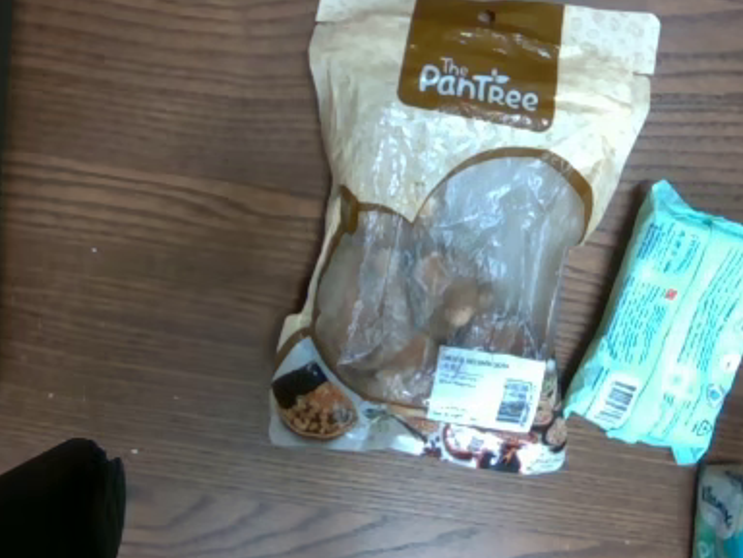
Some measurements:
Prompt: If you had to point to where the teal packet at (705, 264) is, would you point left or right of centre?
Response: Right.

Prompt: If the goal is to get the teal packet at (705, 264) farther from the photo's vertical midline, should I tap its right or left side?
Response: Left.

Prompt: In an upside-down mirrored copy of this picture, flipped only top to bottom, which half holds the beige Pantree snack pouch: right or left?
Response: Right.

